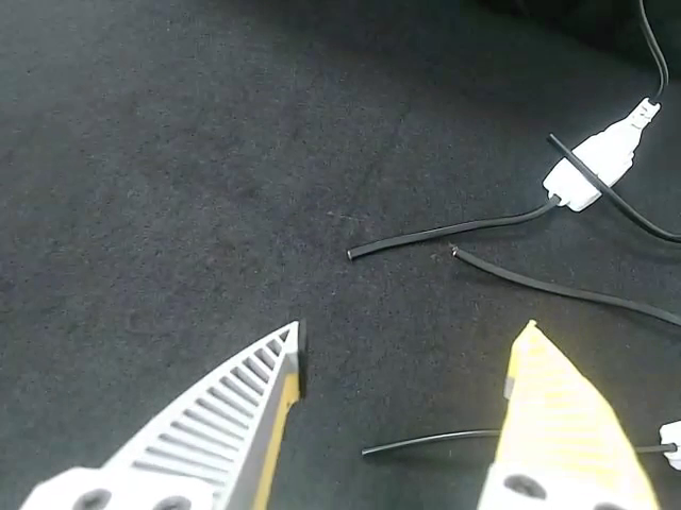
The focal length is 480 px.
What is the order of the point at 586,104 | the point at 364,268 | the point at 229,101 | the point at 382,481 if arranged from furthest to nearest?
the point at 586,104
the point at 229,101
the point at 364,268
the point at 382,481

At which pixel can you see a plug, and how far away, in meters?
[596, 171], 0.275 meters

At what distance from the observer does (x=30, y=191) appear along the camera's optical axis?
0.24 metres

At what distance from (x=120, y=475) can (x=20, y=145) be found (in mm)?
235

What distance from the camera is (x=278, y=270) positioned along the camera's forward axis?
23.5 cm

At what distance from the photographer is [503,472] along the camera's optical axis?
0.07 m

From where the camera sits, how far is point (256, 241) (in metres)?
0.24

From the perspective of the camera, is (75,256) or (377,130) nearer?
(75,256)

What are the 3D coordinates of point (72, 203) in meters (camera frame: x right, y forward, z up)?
(-0.125, 0.237, 0.023)

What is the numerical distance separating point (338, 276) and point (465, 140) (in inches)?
5.08

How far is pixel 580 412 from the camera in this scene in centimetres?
9.3

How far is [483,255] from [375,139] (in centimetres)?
9.3

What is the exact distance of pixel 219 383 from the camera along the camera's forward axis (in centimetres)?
10.1

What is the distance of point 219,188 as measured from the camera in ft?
0.83

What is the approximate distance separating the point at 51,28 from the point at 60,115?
0.248 feet

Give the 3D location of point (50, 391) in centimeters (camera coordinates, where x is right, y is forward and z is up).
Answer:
(-11.0, 19.3, -5.6)

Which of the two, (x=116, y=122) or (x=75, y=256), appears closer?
(x=75, y=256)

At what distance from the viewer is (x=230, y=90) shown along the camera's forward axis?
29.3cm
